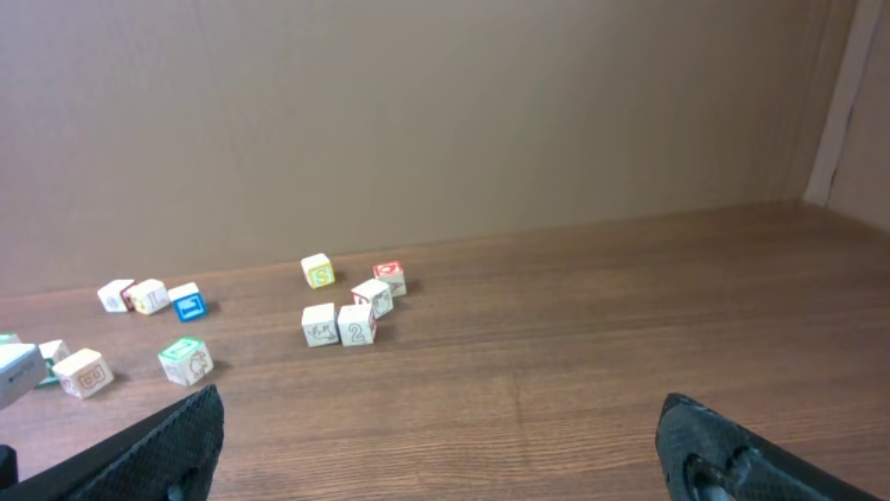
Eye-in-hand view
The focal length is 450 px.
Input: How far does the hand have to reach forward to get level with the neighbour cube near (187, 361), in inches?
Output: Roughly 10.0 in.
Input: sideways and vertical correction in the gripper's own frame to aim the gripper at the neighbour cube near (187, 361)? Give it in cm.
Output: Shift 23.2 cm to the left and 19.0 cm down.
